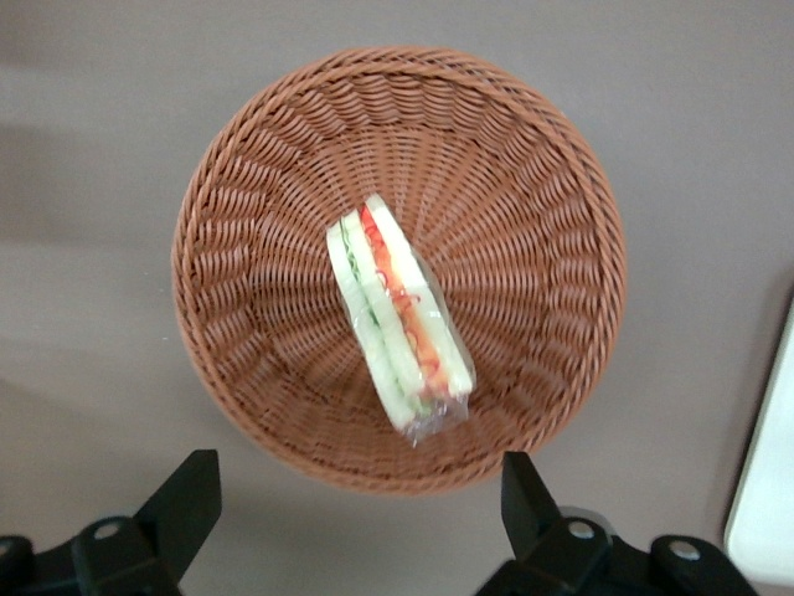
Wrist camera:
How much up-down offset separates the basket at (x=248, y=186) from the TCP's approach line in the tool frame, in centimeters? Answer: Around 10.3cm up, I think.
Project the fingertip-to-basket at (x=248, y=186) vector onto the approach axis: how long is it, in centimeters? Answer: About 18.1cm along the axis.
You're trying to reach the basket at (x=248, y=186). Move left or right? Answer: The basket at (x=248, y=186)? left.
